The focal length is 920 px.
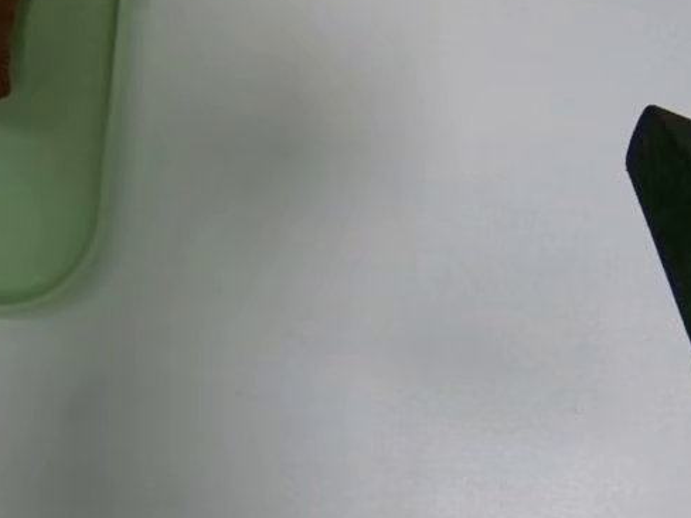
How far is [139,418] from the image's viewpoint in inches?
11.94

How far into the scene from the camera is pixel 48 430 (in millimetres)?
303

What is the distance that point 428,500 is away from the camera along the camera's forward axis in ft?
0.996

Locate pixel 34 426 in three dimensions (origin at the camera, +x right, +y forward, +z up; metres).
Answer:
(-0.105, 0.303, -0.057)

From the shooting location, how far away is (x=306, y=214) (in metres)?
0.307

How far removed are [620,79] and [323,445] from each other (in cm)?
15.2

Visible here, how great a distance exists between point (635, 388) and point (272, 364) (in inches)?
4.42

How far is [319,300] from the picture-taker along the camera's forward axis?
30.6 centimetres

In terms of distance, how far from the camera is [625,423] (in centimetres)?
30.5

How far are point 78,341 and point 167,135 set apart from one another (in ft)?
0.250

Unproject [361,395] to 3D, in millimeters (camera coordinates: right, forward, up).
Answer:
(4, 305, -43)

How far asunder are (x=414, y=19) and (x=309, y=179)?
6.4 cm

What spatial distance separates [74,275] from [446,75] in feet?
0.465

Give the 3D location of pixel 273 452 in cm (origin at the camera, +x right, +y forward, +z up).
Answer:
(-2.4, 30.3, -6.2)

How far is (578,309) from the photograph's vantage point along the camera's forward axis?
1.006ft

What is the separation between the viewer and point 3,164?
1.000 ft

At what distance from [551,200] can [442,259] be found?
40 millimetres

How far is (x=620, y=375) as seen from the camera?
30.6 cm
